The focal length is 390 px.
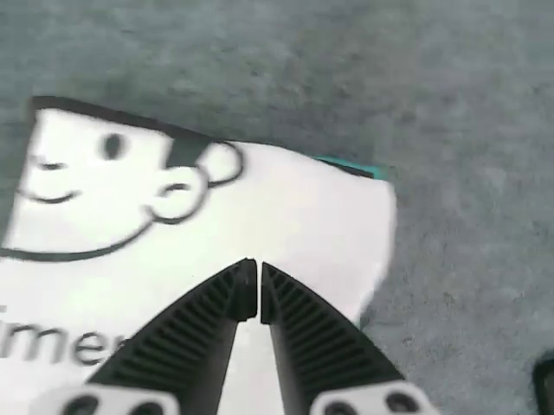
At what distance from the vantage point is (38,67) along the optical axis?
0.188m

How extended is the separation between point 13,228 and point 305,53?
0.166 m

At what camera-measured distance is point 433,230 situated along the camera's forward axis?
240mm

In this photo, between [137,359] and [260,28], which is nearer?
[137,359]

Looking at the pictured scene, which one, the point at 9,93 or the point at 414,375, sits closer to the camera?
the point at 9,93

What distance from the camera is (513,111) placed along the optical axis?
0.253 m

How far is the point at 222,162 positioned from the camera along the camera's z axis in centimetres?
16.0

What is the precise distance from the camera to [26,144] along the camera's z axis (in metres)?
0.186

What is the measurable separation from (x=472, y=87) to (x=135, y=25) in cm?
20.0

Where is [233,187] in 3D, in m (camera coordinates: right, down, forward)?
(-0.022, -0.009, 0.161)

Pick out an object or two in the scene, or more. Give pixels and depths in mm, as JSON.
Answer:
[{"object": "white shirt", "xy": [259, 207], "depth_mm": 163}]

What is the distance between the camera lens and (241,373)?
0.159 metres

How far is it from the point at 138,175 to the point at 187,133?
2.5 centimetres

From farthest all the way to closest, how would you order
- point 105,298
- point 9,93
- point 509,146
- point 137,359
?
1. point 509,146
2. point 9,93
3. point 105,298
4. point 137,359

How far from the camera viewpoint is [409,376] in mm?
237

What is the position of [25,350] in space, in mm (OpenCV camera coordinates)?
(-96, 53, 143)

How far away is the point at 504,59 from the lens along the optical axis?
0.252 metres

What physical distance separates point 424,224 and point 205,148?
146 millimetres
